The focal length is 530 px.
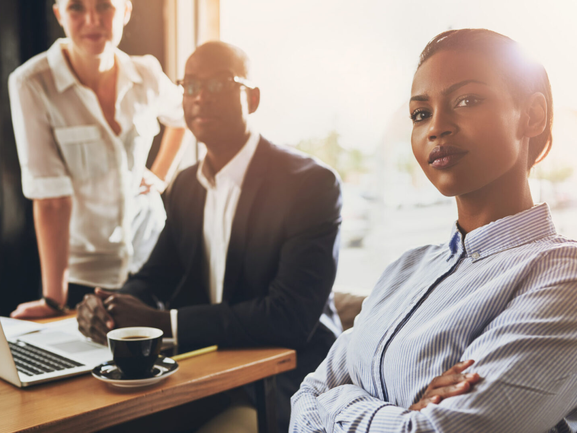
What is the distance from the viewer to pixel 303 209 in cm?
167

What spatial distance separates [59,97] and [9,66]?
26 cm

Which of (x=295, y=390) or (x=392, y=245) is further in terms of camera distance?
(x=392, y=245)

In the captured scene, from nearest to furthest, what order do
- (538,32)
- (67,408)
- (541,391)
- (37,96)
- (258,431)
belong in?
(541,391) < (67,408) < (258,431) < (538,32) < (37,96)

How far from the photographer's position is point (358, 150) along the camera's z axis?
232cm

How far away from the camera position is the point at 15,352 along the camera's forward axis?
128 centimetres

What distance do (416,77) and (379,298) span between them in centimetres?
47

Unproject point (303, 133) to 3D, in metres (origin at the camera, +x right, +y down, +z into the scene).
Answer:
(0.07, -0.39, 2.48)

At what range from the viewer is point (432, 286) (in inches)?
38.6

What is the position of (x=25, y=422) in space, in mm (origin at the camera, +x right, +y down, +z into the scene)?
(-452, 353, 897)

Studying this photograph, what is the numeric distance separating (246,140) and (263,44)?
0.80m

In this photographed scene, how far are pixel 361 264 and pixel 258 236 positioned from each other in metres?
0.85

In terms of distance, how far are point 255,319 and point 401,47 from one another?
1284mm

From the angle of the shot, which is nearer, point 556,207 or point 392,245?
point 556,207

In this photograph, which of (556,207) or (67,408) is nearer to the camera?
(67,408)

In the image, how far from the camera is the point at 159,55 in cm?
239

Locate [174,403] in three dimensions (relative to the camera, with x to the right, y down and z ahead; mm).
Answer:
(-237, 389, 1091)

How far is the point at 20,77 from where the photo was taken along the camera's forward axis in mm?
2089

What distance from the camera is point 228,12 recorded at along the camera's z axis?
253 centimetres

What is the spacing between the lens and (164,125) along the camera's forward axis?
7.65 feet

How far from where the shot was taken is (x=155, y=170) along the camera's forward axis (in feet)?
7.62

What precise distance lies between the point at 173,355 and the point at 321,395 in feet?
1.40

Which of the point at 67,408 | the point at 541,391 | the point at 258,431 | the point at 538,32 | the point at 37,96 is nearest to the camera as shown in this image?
the point at 541,391
